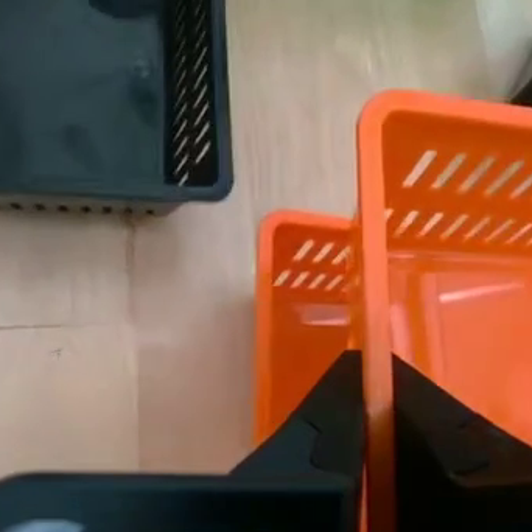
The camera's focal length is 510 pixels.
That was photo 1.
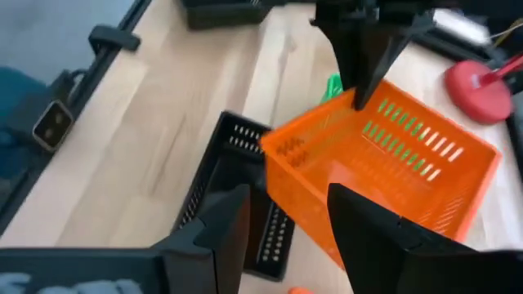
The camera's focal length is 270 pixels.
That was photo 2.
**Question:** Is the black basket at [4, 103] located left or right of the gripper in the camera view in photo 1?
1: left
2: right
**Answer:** 1

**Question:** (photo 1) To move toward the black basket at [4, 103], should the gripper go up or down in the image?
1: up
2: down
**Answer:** 1

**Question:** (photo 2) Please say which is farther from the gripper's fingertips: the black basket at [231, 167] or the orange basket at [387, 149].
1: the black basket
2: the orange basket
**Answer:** 1

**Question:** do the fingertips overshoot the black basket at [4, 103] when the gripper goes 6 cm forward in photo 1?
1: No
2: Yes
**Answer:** 1

